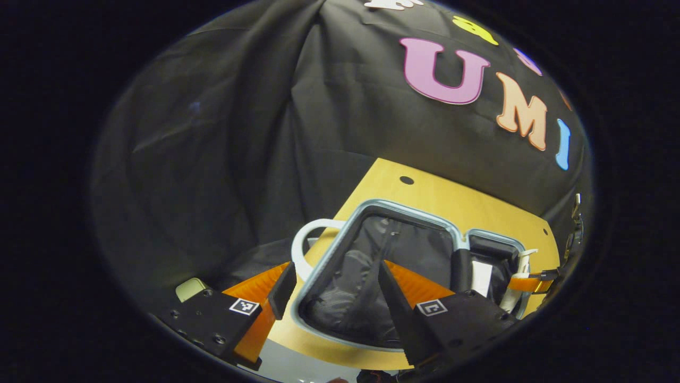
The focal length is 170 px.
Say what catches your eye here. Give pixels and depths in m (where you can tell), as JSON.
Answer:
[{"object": "suitcase", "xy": [340, 234], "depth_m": 0.270}, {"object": "wooden table", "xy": [424, 191], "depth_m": 0.525}, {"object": "bottle", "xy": [523, 263]}, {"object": "handle", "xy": [300, 245]}]

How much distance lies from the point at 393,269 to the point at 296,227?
82.7cm

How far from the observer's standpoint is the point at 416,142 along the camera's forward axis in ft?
1.888

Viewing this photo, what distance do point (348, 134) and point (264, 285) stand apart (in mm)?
681

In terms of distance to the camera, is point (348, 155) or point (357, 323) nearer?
point (357, 323)

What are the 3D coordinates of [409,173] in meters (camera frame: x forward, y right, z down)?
(0.625, 0.279, -0.100)

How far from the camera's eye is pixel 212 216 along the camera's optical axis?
50.8 cm

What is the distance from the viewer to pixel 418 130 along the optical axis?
1.780ft

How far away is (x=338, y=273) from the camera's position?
0.229 metres

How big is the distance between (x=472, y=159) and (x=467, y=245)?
46.5 centimetres

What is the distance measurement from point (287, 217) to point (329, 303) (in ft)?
2.239

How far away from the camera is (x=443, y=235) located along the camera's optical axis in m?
0.299

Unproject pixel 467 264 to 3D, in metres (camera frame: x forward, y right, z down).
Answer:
(0.211, 0.224, 0.136)

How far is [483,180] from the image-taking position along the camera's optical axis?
20.78 inches

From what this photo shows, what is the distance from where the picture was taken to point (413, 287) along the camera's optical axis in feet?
0.288

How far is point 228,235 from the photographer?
596 mm

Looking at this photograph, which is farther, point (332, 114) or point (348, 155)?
point (348, 155)

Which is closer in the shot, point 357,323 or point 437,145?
point 357,323
